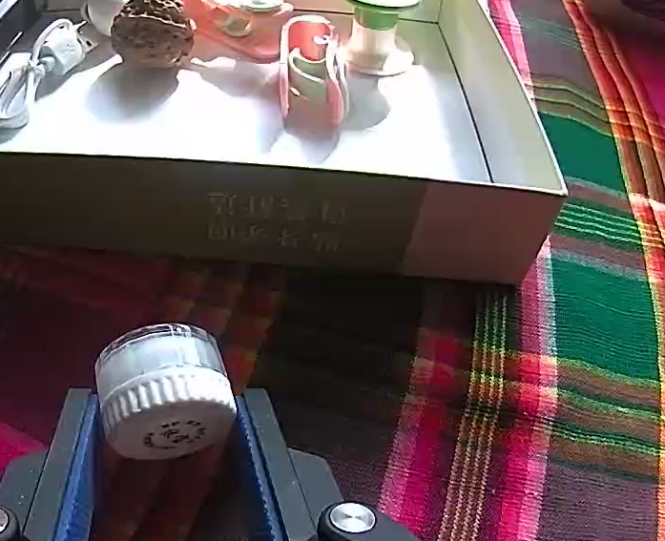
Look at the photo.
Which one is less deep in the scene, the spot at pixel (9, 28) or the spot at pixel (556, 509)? It's the spot at pixel (556, 509).
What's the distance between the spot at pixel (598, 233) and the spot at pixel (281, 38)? It's about 128mm.
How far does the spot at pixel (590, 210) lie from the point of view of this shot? 191mm or so.
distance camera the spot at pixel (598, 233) 184mm from the camera.
